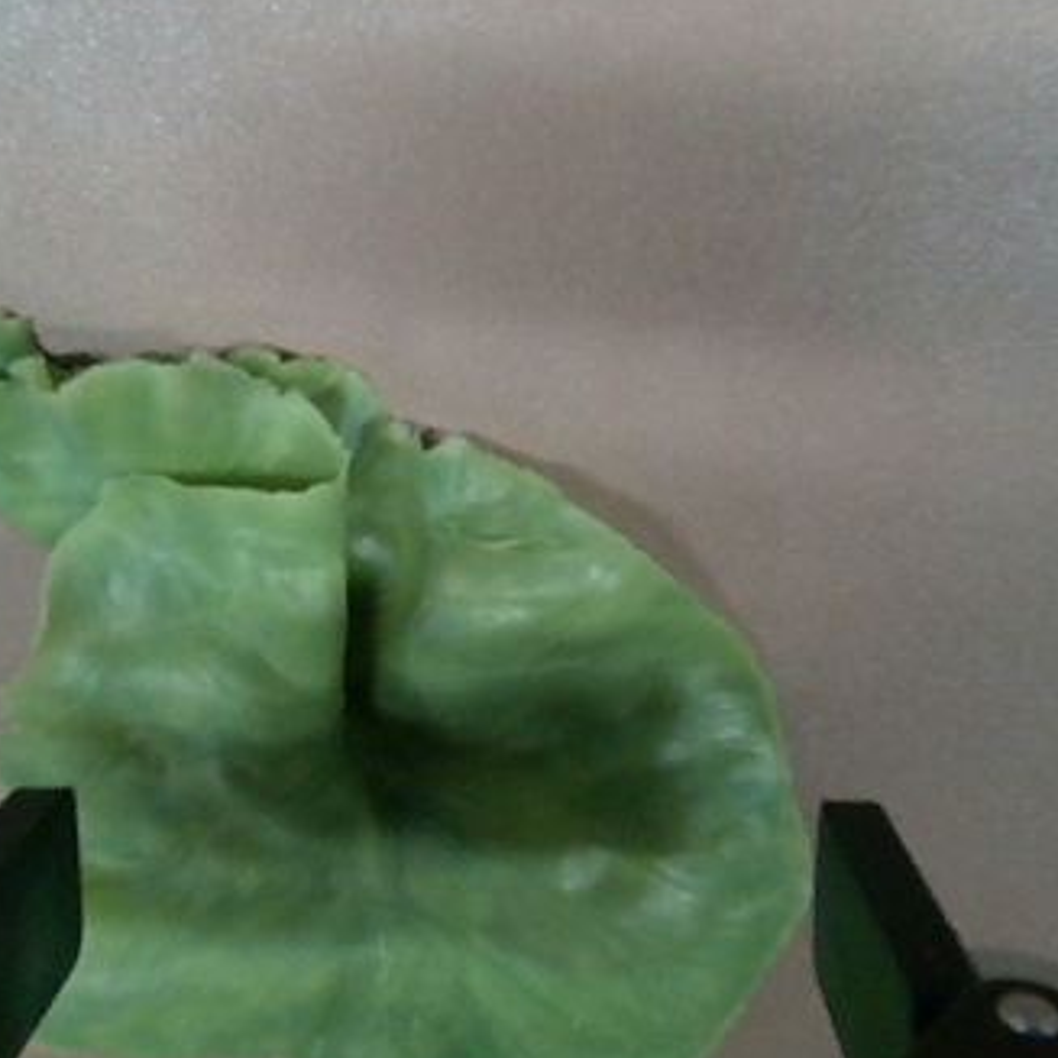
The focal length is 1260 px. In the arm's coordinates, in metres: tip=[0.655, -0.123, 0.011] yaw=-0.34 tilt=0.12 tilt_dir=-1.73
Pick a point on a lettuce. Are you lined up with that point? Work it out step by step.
Lettuce: pixel (406, 765)
Going straight down, the gripper lands at: (450, 844)
Error right in the picture ≈ -0.006 m
Error up in the picture ≈ 0.010 m
Picture right, in the arm's axes = (cos(yaw), sin(yaw)) = (cos(-0.34), sin(-0.34)) = (0.943, -0.333)
Picture up, in the arm's axes = (-sin(yaw), cos(yaw)) = (0.333, 0.943)
Move = error right × picture right + error up × picture up = -0.006 × (0.943, -0.333) + 0.010 × (0.333, 0.943) = (-0.002, 0.011) m
New position = tip + move = (0.655, -0.123) + (-0.002, 0.011) = (0.653, -0.112) m
Distance to move = √((-0.002)² + 0.011²) = 0.011 m
Lined up (within 0.02 m)? 0.011 < 0.02, so yes
